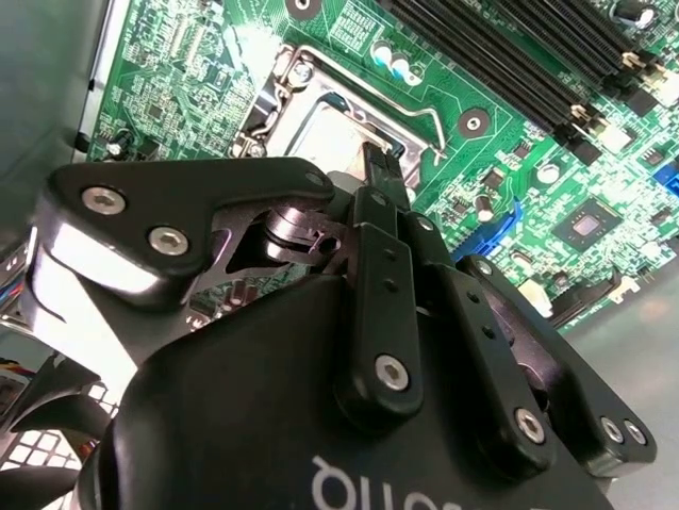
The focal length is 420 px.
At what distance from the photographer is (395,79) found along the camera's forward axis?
15.4 cm

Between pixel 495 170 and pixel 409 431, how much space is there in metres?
0.133

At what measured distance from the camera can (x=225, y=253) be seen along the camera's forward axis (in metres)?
0.105

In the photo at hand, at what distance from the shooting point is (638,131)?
16.1 cm

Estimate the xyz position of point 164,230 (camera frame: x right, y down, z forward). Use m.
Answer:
(-0.032, -0.004, 0.076)

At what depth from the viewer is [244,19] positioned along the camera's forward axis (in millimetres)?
144

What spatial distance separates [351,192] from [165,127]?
86mm

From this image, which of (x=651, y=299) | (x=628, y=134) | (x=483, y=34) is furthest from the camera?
(x=651, y=299)

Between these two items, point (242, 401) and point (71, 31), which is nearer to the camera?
point (242, 401)

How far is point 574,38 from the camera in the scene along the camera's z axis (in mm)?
138

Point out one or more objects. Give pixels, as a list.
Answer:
- bent wire retention lever [425,112]

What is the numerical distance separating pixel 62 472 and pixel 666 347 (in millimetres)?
290

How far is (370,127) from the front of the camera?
0.161 metres

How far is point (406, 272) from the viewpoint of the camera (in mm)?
99

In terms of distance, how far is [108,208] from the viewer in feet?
0.240

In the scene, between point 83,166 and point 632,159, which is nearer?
point 83,166

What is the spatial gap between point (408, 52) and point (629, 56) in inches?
2.90

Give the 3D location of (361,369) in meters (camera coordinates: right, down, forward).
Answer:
(0.003, 0.018, 0.068)
